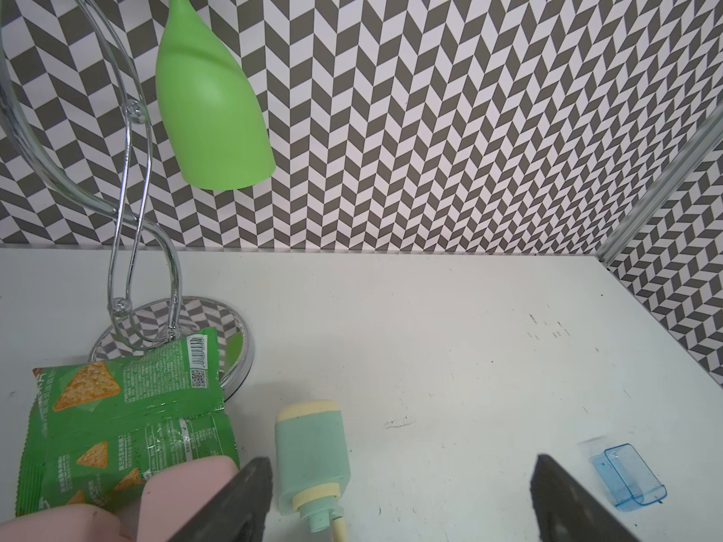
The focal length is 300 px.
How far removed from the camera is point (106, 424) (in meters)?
0.249

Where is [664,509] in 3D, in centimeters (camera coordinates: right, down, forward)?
(36.1, 26.6, 31.4)

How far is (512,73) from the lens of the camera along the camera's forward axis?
0.401m

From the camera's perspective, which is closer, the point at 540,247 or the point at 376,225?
the point at 376,225

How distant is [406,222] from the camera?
0.535 metres

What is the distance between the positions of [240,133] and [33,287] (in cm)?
35.1

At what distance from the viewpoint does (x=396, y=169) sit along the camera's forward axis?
1.523 feet

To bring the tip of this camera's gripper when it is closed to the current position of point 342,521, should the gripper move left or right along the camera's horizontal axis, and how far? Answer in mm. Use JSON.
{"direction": "left", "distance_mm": 24}

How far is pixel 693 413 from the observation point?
0.427 metres

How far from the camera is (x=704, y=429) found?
0.408m

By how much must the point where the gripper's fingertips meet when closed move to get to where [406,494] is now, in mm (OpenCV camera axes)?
(38, 156, 201)

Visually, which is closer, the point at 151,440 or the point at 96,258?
the point at 151,440

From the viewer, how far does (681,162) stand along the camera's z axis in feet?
1.826

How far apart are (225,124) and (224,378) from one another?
22.7 cm

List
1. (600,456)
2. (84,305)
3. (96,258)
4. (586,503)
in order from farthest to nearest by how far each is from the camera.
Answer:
(96,258), (84,305), (600,456), (586,503)

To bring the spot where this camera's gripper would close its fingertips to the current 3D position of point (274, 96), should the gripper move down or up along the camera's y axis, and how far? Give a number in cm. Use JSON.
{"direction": "up", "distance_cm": 24.6}

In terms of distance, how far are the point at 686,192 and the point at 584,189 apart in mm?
224

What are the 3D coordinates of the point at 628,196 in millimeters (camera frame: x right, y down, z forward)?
(561, -148, 605)

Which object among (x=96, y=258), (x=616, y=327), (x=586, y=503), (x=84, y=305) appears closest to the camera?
(x=586, y=503)

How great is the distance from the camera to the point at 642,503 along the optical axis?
0.305 m

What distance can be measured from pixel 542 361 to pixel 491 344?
0.083 meters

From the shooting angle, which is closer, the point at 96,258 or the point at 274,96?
the point at 274,96

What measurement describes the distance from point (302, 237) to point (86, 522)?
0.387 m

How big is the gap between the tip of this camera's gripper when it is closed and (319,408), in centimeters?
17.5

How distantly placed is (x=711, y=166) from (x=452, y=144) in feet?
1.737

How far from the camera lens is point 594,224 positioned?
638mm

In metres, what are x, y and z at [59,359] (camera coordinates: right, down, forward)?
(-0.315, 0.089, 0.342)
